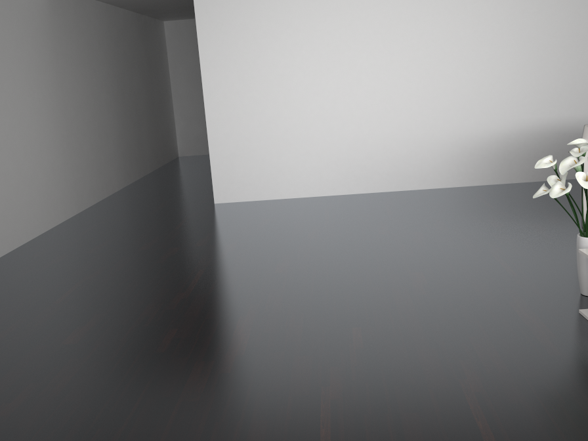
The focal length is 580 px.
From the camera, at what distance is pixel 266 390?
2373 millimetres

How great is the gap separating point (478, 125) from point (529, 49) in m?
0.85

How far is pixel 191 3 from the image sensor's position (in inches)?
293

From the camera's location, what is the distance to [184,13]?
845 cm

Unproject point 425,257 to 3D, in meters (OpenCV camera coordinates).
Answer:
(0.85, 0.24, 3.74)

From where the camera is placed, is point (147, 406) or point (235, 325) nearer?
point (147, 406)

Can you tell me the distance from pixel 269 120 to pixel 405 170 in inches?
56.4

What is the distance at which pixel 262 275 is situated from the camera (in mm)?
3680

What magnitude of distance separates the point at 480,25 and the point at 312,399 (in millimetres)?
4282

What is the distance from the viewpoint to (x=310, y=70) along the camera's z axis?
18.0ft

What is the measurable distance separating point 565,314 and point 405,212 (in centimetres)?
219

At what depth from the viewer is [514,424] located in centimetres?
202

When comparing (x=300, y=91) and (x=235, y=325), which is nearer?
(x=235, y=325)

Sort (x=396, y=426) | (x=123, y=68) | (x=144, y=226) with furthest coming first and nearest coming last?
(x=123, y=68)
(x=144, y=226)
(x=396, y=426)

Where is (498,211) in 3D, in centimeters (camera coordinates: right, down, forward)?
(166, -7, 467)

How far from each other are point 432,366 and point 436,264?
4.13 feet

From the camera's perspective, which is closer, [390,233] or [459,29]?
[390,233]

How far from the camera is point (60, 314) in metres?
3.34

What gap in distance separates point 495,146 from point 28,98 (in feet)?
14.3

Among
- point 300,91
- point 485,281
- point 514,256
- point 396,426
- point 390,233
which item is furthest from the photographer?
point 300,91

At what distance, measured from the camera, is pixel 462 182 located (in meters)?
5.68

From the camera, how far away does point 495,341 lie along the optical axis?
2.58m

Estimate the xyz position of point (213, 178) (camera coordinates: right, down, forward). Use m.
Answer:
(-0.81, -0.43, 5.82)
